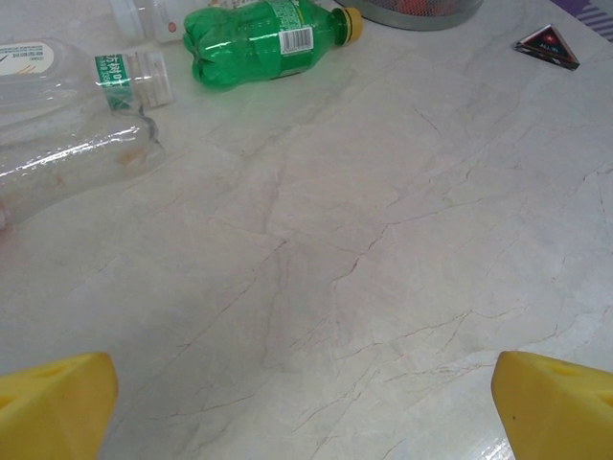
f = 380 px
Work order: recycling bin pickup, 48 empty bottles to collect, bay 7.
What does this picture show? It shows several plastic bottles lying at the upper left of a pale, veined surface, with two yellow gripper fingers in the bottom corners.
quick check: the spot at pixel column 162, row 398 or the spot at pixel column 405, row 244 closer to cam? the spot at pixel column 162, row 398
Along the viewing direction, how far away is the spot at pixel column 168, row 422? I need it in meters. around 0.216 metres
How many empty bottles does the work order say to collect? The work order says to collect 48 empty bottles.
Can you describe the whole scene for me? A pale surface with thin, dark, marble-like veins fills most of the view. A green bottle with a yellow cap and some clear bottles lie towards the upper left, while part of a round container and a small dark triangular object are near the top right. Two yellow gripper fingers poke in from the bottom corners.
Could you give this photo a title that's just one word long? Bottles
